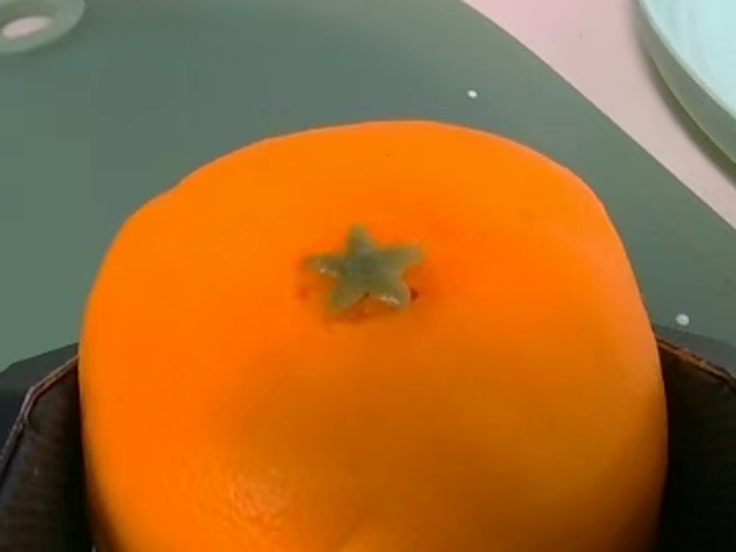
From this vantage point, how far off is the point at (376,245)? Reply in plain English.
In this image, the depth of the point at (376,245) is roughly 77 millimeters.
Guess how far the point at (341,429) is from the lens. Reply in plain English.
The estimated depth of the point at (341,429) from the camera is 68 millimeters.
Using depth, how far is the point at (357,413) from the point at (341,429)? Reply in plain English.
The Euclidean distance from the point at (357,413) to the point at (341,429) measures 2 millimeters.
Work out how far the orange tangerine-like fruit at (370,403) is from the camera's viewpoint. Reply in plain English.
Relative to the camera, the orange tangerine-like fruit at (370,403) sits at a depth of 69 millimeters.
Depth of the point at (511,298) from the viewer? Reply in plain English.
As far as I can tell, the point at (511,298) is 74 millimeters from the camera.
